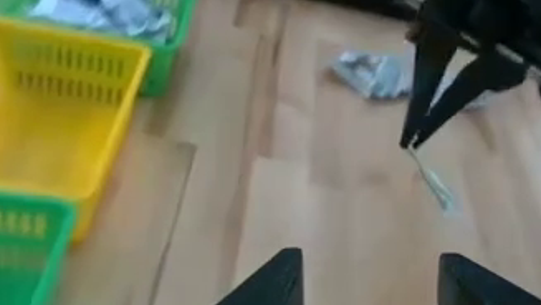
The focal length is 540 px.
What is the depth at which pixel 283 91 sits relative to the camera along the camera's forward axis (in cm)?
49.1

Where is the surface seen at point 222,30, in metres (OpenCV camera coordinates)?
(-0.046, -0.120, 0.547)

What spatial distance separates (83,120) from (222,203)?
0.124 meters

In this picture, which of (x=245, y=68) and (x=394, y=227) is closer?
(x=394, y=227)

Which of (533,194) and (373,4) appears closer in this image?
(533,194)

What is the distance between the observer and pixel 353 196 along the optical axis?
0.409 m

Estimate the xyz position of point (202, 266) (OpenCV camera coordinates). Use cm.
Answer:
(-4.2, 7.2, 34.2)

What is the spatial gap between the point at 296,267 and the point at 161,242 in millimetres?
267

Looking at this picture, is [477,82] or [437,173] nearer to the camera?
[477,82]

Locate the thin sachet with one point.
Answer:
(434, 184)

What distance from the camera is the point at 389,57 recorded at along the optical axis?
0.556m

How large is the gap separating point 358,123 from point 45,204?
0.277m

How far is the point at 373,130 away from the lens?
47.5 cm

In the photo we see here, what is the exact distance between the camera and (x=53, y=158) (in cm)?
38.5

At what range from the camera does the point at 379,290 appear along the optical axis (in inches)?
13.71

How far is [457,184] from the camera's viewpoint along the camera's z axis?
1.441 feet

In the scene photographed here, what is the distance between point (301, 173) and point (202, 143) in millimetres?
80

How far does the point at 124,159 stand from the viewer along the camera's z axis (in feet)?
1.307
